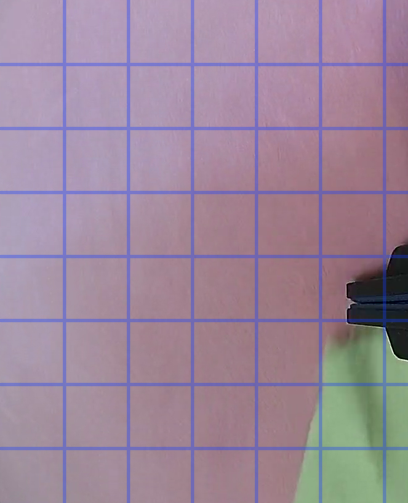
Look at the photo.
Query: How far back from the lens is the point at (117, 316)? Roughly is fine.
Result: About 191 mm
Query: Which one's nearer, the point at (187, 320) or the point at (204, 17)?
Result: The point at (204, 17)
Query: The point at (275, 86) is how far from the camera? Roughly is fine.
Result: About 114 mm
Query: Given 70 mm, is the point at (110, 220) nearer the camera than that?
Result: Nope
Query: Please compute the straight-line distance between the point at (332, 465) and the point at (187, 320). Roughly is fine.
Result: About 84 mm
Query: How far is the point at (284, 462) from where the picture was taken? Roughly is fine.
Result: About 138 mm
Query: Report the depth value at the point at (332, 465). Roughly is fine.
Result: About 120 mm
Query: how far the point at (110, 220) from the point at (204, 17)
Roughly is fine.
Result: About 102 mm
